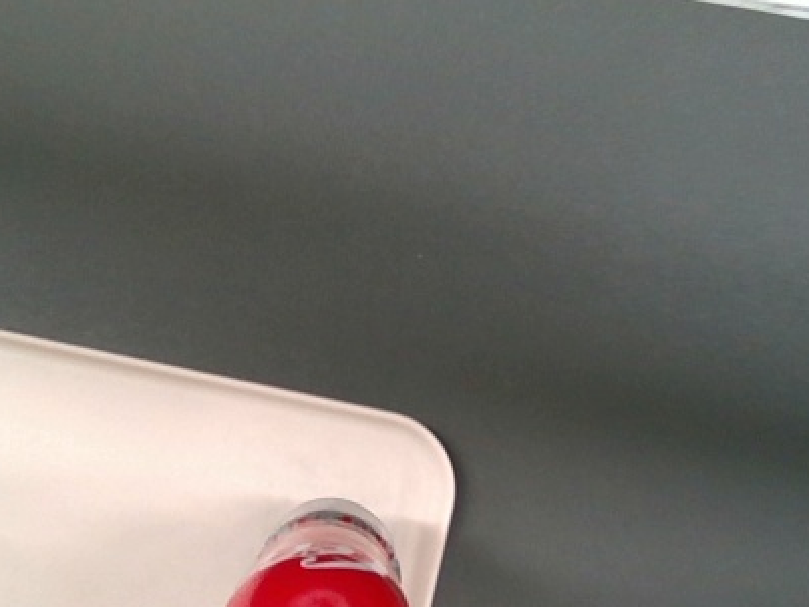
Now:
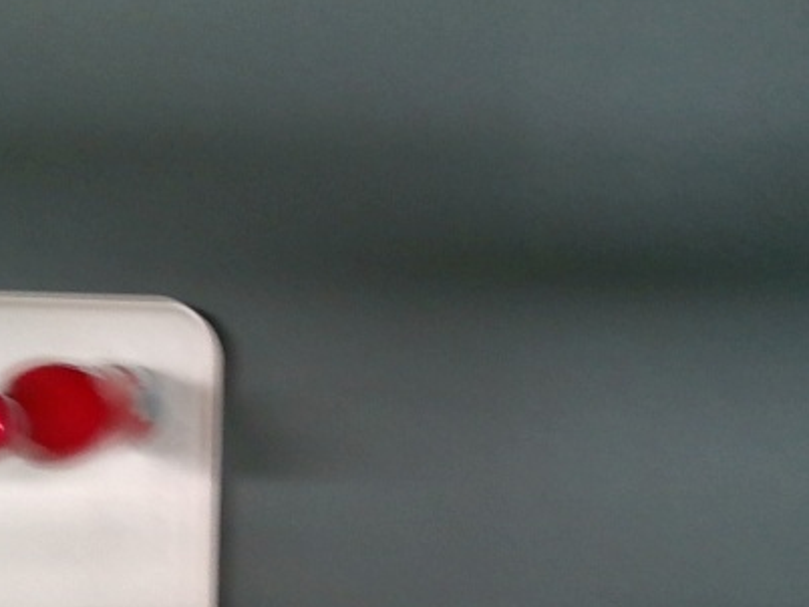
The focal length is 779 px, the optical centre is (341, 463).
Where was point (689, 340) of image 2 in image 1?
out of view
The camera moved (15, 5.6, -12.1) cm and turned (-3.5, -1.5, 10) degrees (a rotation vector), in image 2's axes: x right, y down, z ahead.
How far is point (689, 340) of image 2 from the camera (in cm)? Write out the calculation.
In image 1: out of view, so can't triangulate
Depth ≈ 45.6 cm
